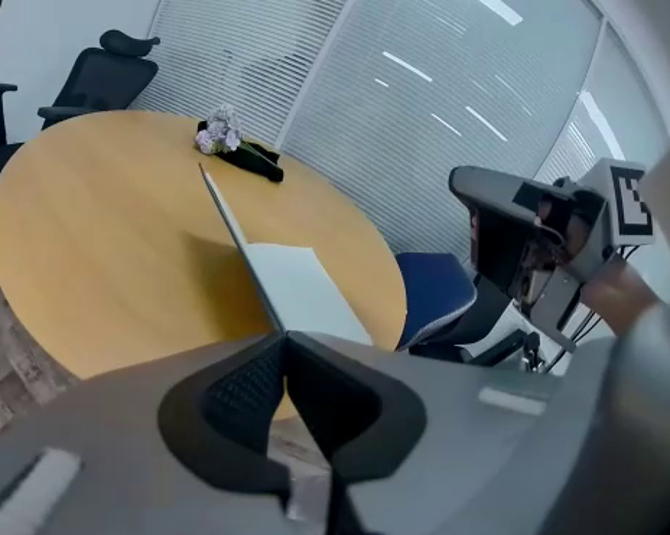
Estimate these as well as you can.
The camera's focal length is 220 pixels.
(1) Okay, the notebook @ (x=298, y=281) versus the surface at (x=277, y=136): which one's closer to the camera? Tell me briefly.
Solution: Looks like the notebook @ (x=298, y=281).
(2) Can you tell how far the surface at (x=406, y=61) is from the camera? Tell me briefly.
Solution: Roughly 656 mm from the viewpoint.
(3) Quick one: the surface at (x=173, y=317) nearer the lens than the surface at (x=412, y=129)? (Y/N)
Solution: Y
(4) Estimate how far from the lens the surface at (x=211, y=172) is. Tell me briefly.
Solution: It's about 426 mm away.
